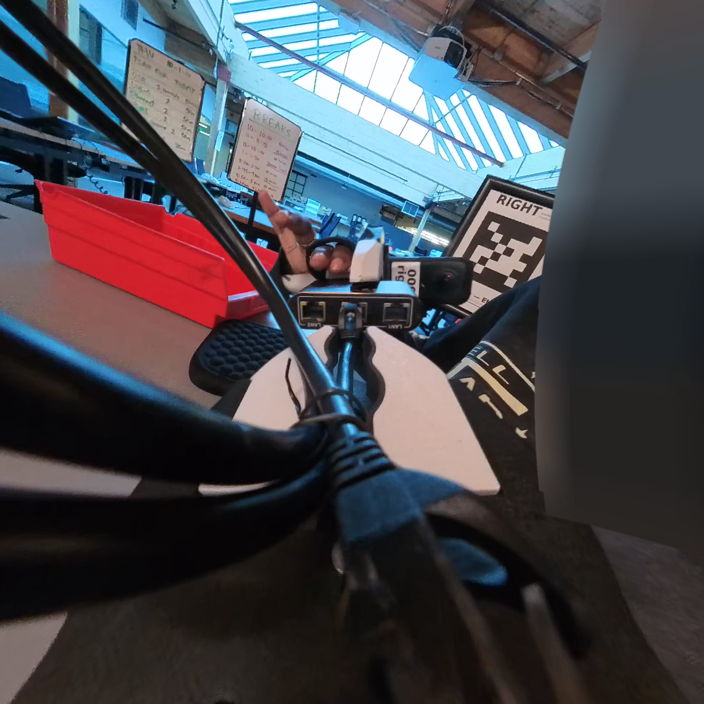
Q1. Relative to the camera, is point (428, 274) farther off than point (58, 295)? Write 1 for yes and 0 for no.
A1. 0

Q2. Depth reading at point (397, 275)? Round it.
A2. Roughly 31 cm.

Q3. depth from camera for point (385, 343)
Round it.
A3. Around 11 cm.

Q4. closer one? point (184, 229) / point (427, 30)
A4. The nearer one is point (184, 229).

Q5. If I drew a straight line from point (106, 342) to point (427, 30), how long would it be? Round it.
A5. Approximately 460 cm.

